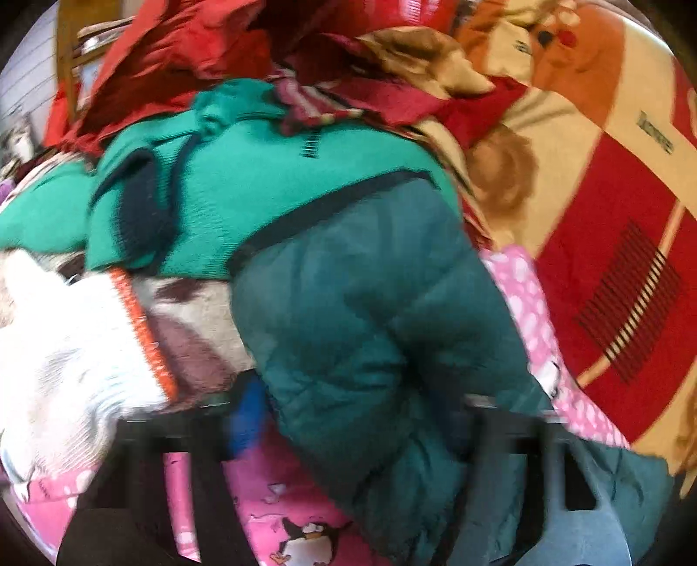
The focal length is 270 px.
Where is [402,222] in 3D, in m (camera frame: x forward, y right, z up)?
(0.103, 0.023, 0.025)

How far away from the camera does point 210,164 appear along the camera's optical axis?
116mm

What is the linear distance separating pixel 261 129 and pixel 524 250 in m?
0.217

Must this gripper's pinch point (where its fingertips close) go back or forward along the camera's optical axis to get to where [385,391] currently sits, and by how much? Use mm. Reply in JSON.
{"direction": "back", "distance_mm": 35}

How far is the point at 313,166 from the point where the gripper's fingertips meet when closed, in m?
0.104

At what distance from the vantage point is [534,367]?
0.167 meters

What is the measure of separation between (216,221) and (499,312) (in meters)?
0.133

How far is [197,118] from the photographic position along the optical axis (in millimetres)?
124

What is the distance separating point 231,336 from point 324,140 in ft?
0.421

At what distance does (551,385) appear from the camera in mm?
169

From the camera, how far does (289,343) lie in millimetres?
90

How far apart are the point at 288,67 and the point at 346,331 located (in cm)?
22.7

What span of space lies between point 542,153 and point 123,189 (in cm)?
33.9

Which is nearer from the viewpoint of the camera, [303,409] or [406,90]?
[303,409]

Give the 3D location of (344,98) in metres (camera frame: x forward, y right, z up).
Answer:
(0.164, 0.000, 0.138)

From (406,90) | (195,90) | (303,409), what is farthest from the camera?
(406,90)

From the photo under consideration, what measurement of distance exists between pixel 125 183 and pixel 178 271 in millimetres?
52

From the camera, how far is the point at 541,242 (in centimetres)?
20.9

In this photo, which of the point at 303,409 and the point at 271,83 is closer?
the point at 303,409

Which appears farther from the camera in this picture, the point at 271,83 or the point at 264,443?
the point at 271,83

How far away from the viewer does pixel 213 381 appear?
0.337 feet

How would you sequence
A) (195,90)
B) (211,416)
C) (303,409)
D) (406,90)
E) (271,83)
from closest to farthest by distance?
(211,416), (303,409), (195,90), (271,83), (406,90)

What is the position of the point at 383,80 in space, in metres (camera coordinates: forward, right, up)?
(0.180, 0.033, 0.175)

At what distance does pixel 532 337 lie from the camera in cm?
16.8

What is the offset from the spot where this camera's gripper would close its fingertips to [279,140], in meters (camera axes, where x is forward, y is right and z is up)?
(0.014, -0.040, 0.123)

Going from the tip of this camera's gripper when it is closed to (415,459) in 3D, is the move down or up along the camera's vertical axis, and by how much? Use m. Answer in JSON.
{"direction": "down", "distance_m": 0.033}

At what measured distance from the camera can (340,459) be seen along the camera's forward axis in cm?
8.6
